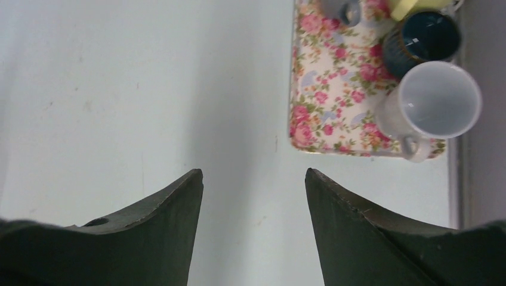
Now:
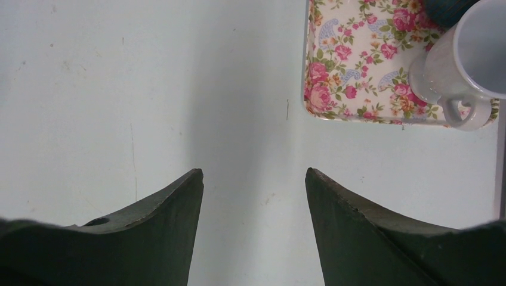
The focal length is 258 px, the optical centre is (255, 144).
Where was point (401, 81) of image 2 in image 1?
[368, 121]
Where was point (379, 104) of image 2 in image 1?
[351, 140]
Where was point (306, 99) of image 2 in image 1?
[291, 135]
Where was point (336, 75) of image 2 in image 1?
[316, 116]
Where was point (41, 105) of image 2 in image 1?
[63, 140]
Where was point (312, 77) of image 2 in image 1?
[297, 117]
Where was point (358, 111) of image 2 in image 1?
[335, 145]
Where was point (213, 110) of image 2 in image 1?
[214, 144]
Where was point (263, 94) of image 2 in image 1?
[256, 131]
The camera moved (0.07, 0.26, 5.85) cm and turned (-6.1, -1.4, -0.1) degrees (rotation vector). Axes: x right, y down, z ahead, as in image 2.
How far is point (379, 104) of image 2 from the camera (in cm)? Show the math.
Match in image 1: (351, 140)
Lens distortion: small
With the camera's turn undone = (351, 140) rotated by (6.1, 1.4, 0.1) degrees = (359, 112)
Shift in x = 359 - 379 = -20 px
Pixels from centre = 359 - 255 = 104 px
Depth = (focal length * move right - pixels from centre * move ahead) / shift = (258 * 0.07 - 104 * 5.85) / (-20) = (18.06 - 608.4) / (-20) = -590.34 / (-20) = 29.5 cm
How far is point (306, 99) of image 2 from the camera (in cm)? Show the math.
Match in image 1: (291, 135)
Lens distortion: small
With the camera's turn undone = (291, 135) rotated by (6.1, 1.4, 0.1) degrees = (298, 107)
Shift in x = 298 - 306 = -8 px, too small to triangulate
Depth: about 31.0 cm
